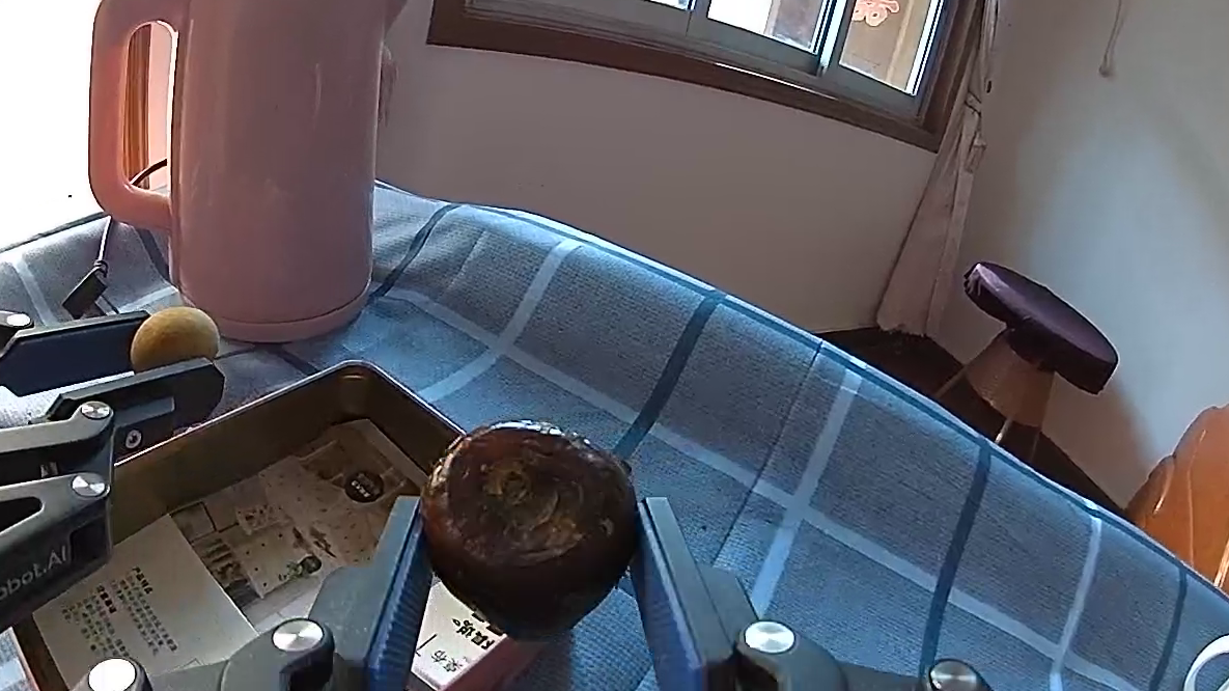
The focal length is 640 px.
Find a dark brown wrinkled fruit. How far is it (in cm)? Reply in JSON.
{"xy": [528, 536], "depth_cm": 10.5}
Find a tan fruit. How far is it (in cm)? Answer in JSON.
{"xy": [173, 337], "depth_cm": 15.9}
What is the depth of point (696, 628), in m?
0.08
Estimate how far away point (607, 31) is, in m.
1.17
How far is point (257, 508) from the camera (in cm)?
26.3
